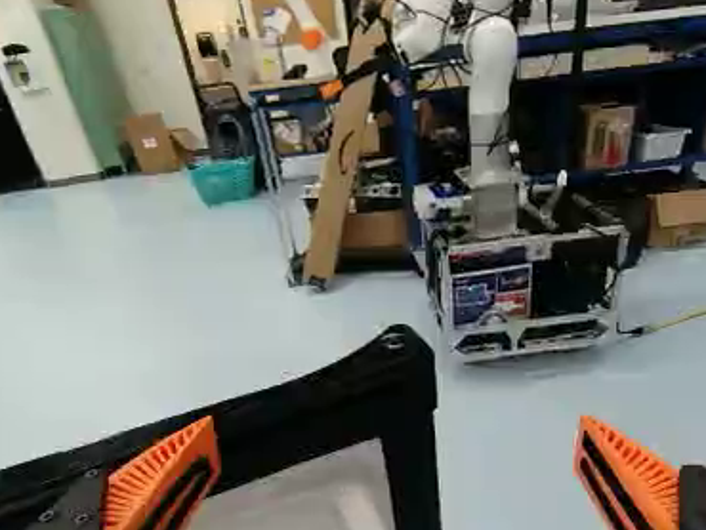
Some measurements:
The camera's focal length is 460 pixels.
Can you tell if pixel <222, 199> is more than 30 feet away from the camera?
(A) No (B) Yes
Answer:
(A) No
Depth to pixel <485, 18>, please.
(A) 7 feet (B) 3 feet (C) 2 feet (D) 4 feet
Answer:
(D) 4 feet
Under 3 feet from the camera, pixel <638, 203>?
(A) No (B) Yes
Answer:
(A) No
